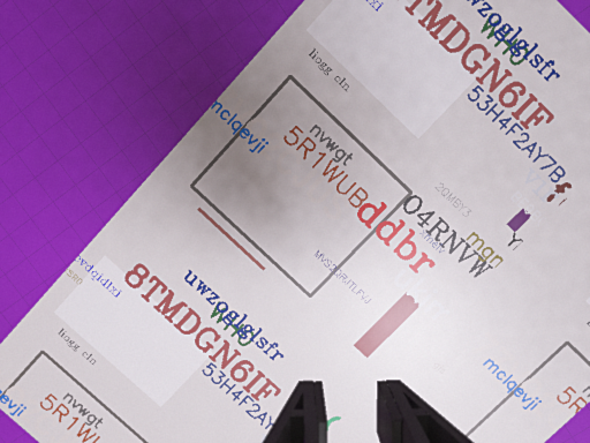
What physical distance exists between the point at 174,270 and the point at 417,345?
0.371 ft

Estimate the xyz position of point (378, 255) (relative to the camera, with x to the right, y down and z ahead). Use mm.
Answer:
(36, 15, 192)

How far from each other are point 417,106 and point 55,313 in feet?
0.603

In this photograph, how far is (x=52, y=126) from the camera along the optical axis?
19.1cm

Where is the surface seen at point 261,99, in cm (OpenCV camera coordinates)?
(-1.4, -5.1, 18.6)

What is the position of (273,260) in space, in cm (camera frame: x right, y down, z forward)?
(-0.9, 1.7, 19.4)

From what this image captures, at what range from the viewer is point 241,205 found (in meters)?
0.192

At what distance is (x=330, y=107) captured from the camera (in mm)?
186

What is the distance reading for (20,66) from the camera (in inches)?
7.42

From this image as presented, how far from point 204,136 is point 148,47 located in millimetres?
44

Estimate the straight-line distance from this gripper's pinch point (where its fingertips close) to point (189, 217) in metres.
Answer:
0.112

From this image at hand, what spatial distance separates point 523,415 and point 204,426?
145mm

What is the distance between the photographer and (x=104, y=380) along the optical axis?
203mm

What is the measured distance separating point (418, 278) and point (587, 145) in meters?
0.089

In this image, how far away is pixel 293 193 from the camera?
190 millimetres

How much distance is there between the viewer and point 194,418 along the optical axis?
204 millimetres

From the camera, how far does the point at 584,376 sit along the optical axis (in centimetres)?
19.5

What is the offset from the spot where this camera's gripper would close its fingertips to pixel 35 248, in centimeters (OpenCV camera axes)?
(-13.0, -3.4, 8.6)

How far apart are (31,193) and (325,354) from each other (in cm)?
14.9

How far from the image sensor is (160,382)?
20.2cm

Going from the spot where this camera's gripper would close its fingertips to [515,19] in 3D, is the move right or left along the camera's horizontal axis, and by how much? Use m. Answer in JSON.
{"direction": "right", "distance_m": 0.076}
